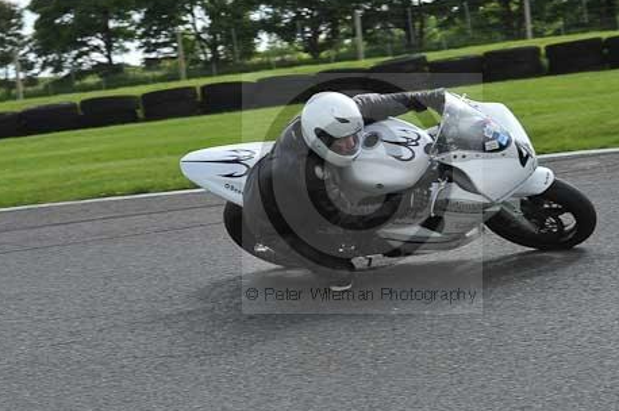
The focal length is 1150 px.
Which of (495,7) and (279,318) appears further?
(495,7)

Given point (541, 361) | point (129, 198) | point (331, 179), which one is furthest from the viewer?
point (129, 198)

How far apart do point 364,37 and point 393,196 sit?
41.3 m

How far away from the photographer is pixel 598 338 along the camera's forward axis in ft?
17.7

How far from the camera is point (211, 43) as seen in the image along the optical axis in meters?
55.5

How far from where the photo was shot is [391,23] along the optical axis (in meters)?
54.3

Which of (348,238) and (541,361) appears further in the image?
(348,238)

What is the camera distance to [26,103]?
3562 cm

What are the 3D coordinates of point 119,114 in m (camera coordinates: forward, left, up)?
(23.04, 3.76, 1.81)

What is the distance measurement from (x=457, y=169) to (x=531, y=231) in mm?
703

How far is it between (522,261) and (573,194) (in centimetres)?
52

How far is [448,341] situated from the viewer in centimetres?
571

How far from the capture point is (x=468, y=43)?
137 feet

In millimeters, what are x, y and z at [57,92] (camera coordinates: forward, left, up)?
(41981, 9074, 4071)

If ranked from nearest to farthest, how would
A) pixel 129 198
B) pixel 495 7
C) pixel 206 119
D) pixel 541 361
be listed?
pixel 541 361
pixel 129 198
pixel 206 119
pixel 495 7

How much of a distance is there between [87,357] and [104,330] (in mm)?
496

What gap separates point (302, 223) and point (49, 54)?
50576 mm

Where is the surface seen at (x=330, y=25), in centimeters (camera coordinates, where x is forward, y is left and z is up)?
(5489, -100, 860)

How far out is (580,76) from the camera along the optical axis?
2036cm

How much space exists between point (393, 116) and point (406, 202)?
0.61 m

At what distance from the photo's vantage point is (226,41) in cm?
5550

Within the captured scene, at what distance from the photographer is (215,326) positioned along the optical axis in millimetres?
6535

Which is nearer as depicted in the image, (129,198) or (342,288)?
(342,288)
